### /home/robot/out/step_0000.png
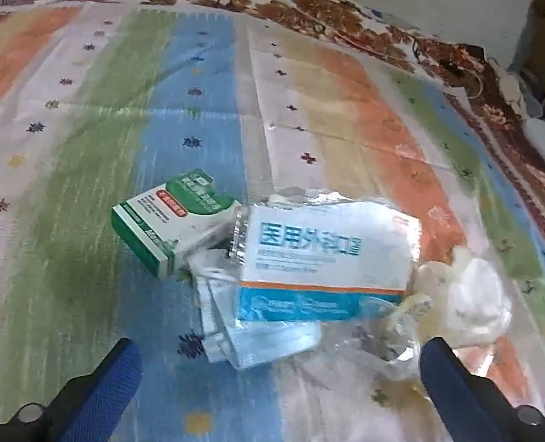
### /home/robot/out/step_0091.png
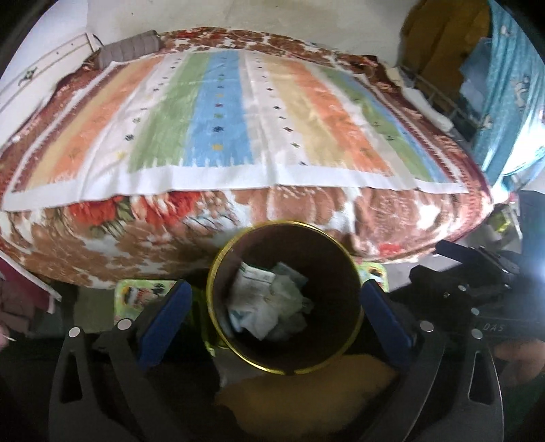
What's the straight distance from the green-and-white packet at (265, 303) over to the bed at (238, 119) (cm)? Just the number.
38.2
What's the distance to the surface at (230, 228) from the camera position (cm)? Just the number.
31.7
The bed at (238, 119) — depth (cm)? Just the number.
38.8
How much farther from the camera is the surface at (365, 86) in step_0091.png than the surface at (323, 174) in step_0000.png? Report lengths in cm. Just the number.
39.6
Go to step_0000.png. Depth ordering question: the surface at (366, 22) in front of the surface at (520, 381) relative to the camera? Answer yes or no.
No.
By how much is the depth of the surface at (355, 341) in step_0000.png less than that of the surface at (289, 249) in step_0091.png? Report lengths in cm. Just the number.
14.5
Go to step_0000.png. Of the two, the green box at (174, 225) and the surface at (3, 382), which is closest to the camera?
surface at (3, 382)
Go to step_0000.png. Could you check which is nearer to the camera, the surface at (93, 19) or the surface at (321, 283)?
surface at (321, 283)
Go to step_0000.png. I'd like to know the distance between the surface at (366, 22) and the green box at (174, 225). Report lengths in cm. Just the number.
91.4
